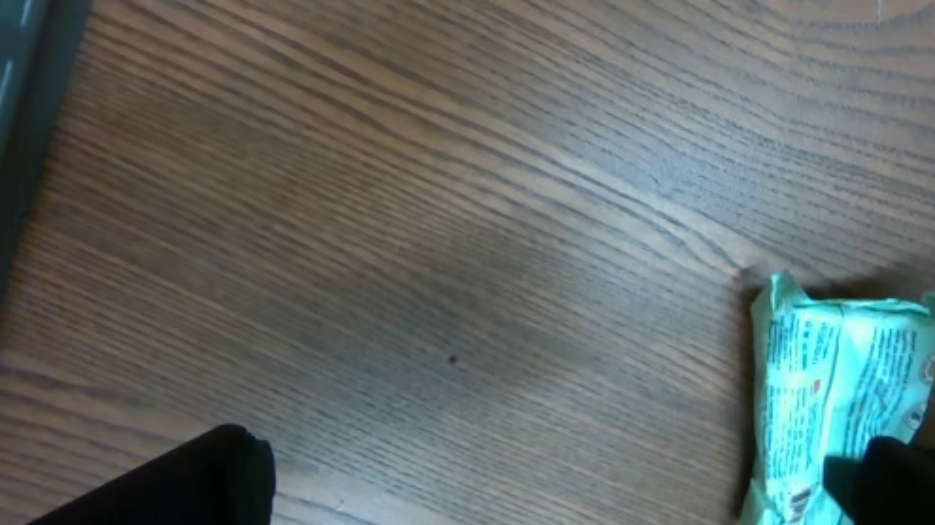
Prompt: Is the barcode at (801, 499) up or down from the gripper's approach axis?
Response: It's down.

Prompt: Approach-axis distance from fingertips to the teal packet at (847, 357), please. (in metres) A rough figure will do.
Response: That'd be 0.12 metres.

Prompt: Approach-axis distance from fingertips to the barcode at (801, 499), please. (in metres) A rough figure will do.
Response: That'd be 0.11 metres.

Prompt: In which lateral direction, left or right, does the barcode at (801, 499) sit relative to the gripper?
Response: Pretty sure it's right.

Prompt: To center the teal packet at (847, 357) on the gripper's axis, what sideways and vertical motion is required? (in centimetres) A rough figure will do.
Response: It's 11 centimetres right and 7 centimetres down.

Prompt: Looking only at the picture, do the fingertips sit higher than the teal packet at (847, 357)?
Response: No.

